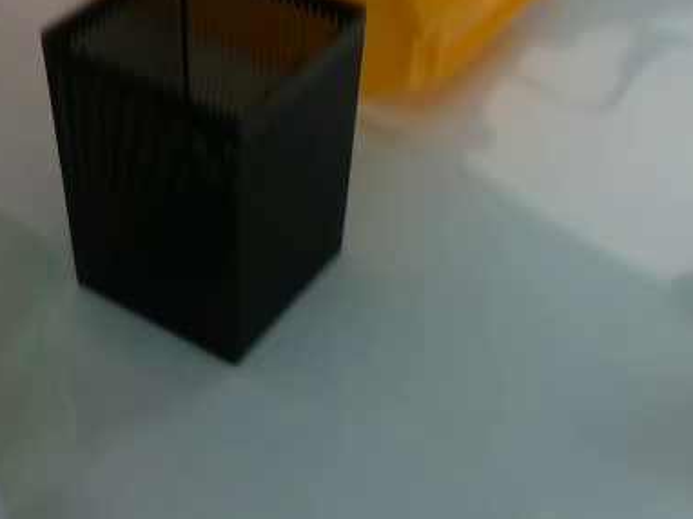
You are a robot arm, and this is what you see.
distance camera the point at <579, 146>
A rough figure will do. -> 52 cm
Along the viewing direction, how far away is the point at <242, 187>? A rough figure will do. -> 37 cm
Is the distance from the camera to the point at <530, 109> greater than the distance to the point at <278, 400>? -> Yes
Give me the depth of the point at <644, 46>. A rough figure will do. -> 59 cm
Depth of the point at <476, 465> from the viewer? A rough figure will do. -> 39 cm
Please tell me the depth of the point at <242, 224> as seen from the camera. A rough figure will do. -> 38 cm
